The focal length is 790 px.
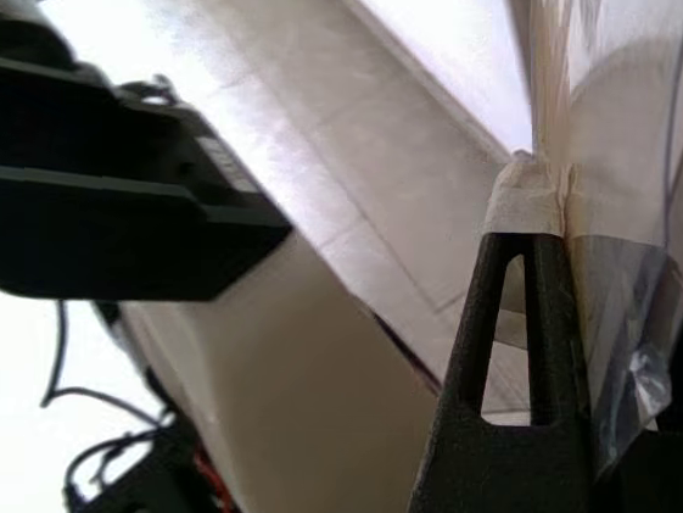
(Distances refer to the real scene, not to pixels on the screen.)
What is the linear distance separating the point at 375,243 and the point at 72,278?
1.459 meters

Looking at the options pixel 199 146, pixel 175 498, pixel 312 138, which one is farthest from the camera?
pixel 312 138

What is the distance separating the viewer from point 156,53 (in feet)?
7.681

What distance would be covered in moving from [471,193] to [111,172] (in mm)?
1381

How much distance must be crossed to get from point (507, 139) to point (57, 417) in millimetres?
983

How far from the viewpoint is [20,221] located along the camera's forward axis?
0.831ft

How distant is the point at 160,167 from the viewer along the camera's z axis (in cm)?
33.0

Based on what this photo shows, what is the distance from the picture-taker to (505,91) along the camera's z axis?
1339mm

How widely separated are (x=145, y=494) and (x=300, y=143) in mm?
1508

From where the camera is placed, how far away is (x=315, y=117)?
1.979 metres

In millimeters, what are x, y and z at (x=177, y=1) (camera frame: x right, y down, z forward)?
(-472, -753, 2432)

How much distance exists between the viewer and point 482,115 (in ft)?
5.156

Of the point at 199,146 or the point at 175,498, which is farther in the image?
the point at 175,498

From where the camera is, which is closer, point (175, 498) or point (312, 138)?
point (175, 498)

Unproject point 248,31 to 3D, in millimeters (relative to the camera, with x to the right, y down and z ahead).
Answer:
(-246, -621, 2239)

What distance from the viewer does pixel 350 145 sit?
6.192ft

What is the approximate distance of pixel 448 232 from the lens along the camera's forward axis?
165.6 cm

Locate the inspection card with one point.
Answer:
(639,4)
